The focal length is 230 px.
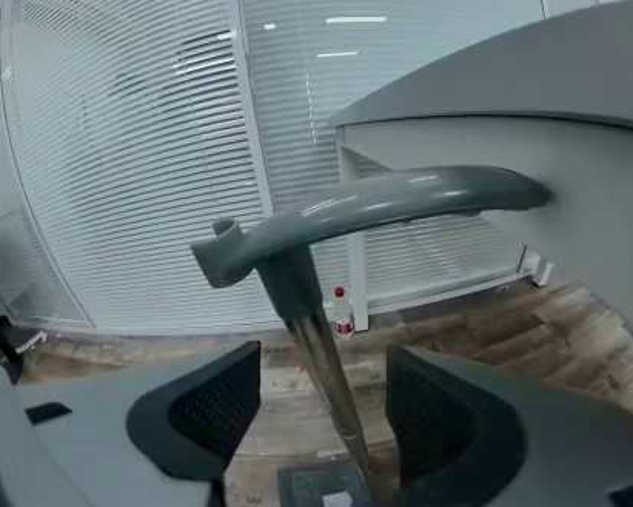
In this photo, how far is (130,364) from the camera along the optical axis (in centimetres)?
79.9

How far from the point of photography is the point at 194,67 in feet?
1.62

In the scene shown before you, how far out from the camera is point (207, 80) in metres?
0.52

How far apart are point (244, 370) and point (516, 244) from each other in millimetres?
1209

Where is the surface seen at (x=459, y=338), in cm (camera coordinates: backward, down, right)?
(-76.7, 32.3, 53.4)

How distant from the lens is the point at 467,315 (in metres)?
0.85

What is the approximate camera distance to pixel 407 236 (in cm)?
78.7

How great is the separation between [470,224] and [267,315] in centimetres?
87.5

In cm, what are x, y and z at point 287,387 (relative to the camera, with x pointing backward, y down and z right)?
(-71.6, 44.6, -9.8)

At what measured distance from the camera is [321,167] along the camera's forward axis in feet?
2.17

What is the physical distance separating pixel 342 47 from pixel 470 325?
1.05 m

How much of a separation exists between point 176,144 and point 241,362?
0.74m

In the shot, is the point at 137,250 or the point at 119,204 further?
the point at 137,250

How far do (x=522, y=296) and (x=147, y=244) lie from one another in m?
1.59

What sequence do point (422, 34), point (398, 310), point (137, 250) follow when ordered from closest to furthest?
point (422, 34) → point (137, 250) → point (398, 310)

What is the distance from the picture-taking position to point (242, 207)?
0.71 metres

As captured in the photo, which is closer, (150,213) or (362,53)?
(362,53)

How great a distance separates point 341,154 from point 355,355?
654 millimetres

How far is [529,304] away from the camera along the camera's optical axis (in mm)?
814

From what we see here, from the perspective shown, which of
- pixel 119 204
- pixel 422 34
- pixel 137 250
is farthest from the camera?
pixel 137 250

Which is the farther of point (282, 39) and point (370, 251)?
point (370, 251)

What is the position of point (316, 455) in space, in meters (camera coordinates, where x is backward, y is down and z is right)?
(-0.525, 0.550, -0.002)

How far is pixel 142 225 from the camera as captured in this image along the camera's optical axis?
0.70 m
